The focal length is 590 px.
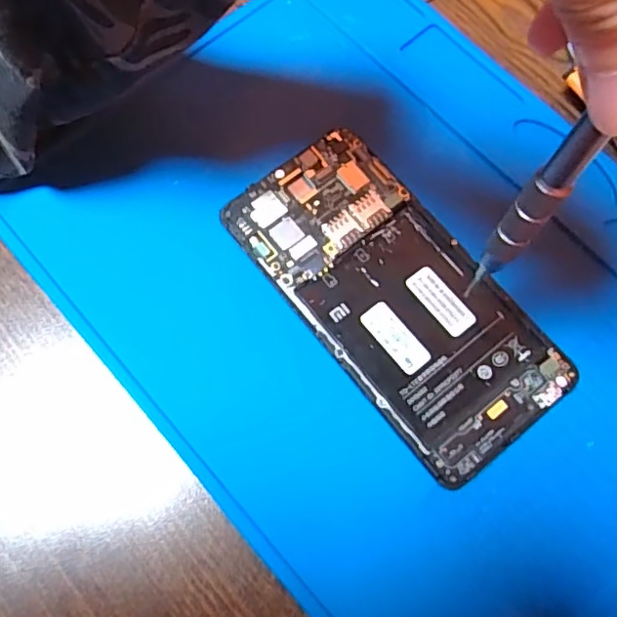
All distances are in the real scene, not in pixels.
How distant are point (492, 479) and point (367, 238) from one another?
0.356ft

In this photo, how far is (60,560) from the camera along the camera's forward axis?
0.699 feet

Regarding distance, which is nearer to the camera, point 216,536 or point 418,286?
point 216,536

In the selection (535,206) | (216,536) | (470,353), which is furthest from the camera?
(470,353)

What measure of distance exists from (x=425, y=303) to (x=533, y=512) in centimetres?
9.0

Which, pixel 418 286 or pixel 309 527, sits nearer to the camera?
pixel 309 527

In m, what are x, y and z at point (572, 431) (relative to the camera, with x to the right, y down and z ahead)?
(0.104, 0.049, 0.241)

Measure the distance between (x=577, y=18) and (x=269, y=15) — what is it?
22.1 centimetres

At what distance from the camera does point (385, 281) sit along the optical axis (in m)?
0.251

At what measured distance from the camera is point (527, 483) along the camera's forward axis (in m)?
0.232

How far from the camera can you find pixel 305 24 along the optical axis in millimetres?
293

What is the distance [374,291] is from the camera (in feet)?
0.818

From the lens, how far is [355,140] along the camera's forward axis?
0.872ft

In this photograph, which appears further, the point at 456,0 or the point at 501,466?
the point at 456,0

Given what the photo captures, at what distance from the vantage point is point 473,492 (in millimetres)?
230

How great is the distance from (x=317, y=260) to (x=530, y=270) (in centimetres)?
9.2

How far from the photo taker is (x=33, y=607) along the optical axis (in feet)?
0.681

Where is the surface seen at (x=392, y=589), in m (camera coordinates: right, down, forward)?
(0.031, 0.102, 0.216)

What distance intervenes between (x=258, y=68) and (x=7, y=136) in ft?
0.414

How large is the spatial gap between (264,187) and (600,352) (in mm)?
157

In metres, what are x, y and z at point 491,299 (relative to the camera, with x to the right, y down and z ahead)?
(0.076, -0.004, 0.252)

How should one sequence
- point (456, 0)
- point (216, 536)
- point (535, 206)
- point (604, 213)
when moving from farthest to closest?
point (456, 0), point (604, 213), point (216, 536), point (535, 206)

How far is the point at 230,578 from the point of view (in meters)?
0.216
